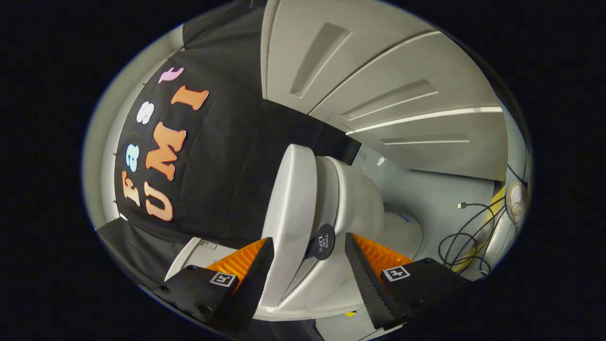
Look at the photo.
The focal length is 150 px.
Estimate the camera's range to the grey floor near (426,189). -> 33.9 cm
Estimate the camera's range to the spot at pixel (415,179). -> 38.8 cm
Estimate the camera's range to the spot at pixel (190,237). -> 95.4 cm
